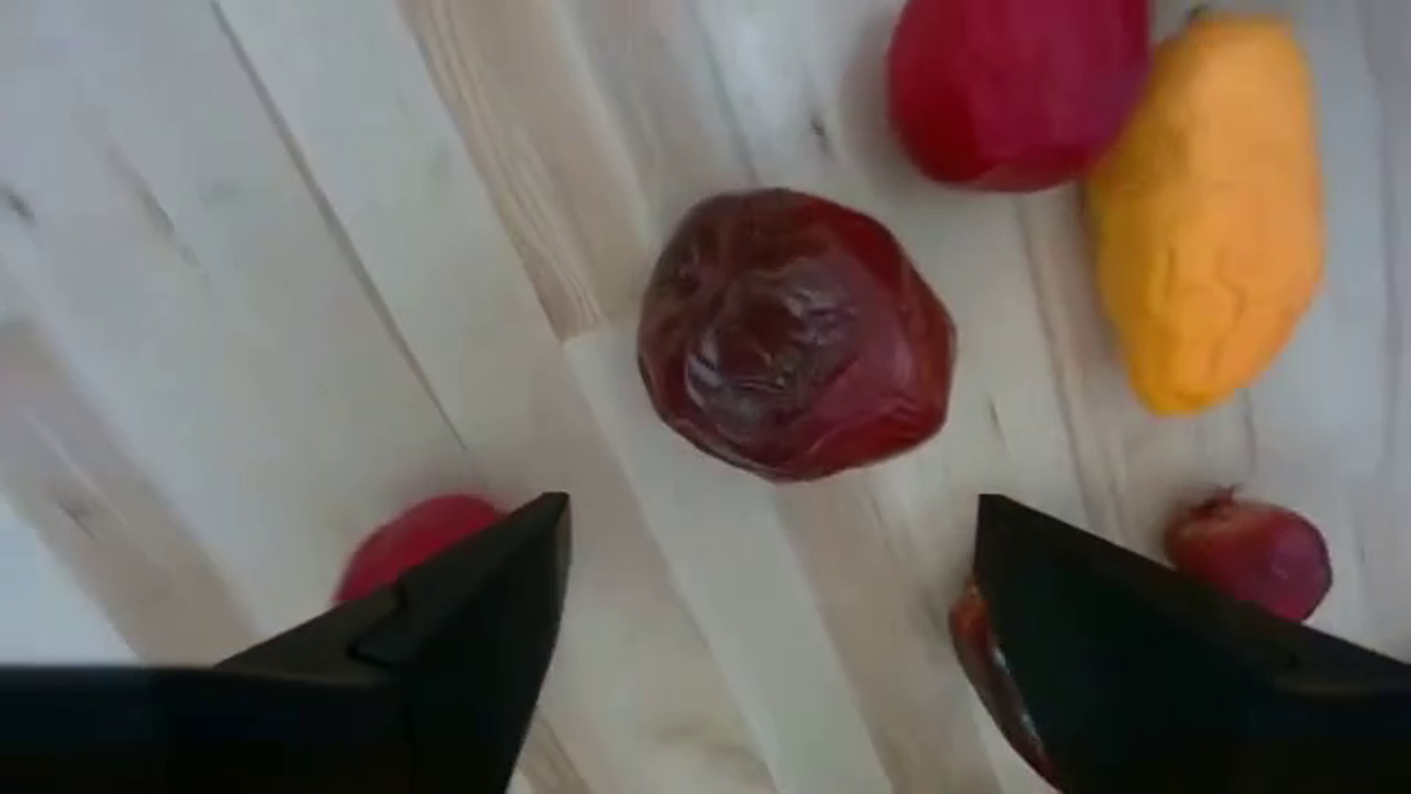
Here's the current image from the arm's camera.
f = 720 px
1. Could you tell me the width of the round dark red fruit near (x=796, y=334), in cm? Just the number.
8.4
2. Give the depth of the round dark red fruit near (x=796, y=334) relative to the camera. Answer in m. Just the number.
0.174
